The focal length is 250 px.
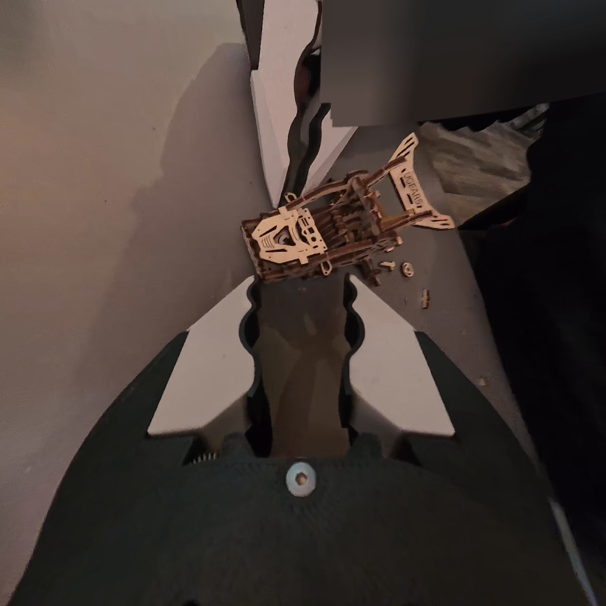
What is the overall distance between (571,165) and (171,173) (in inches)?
12.13

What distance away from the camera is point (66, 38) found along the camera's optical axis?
0.137 metres

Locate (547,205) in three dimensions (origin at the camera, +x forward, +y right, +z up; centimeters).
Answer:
(22.7, 21.8, 8.7)

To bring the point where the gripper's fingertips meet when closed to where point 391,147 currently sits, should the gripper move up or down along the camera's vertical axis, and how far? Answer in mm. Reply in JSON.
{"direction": "up", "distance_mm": 149}

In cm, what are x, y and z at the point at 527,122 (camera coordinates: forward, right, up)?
(291.1, 257.5, 206.2)

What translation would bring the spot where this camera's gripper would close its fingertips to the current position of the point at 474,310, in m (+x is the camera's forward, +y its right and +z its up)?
(0.114, 0.179, -0.024)

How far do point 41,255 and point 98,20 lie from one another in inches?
5.86

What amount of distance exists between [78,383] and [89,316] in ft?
0.093

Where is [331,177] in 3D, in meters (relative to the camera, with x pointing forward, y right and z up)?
(0.213, 0.024, 0.105)

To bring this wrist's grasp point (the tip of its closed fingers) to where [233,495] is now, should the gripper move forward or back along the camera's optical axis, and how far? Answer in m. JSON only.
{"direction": "back", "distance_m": 0.105}

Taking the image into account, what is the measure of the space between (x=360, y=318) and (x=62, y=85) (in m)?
0.190

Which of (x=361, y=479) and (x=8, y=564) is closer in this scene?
(x=361, y=479)

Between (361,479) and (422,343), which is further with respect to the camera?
(422,343)

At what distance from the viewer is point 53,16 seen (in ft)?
0.448

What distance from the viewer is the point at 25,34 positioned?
0.419 feet

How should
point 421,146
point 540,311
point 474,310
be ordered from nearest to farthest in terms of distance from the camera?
point 540,311, point 474,310, point 421,146

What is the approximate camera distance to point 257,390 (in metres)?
0.072

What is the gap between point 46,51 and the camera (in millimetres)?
130

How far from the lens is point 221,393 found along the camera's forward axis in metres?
0.070

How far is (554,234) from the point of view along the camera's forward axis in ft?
0.710

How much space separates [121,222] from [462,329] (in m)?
0.281

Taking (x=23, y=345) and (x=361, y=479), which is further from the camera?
(x=23, y=345)

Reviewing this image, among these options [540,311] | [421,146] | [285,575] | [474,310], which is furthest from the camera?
[421,146]

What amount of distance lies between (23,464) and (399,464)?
0.428 ft

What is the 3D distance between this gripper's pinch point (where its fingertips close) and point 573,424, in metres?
0.264

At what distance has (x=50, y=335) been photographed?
4.12 inches

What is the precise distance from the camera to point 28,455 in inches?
3.69
